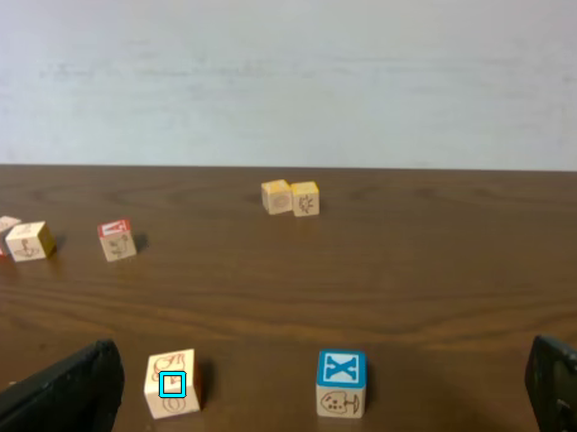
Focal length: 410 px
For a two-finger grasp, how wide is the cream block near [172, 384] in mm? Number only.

31

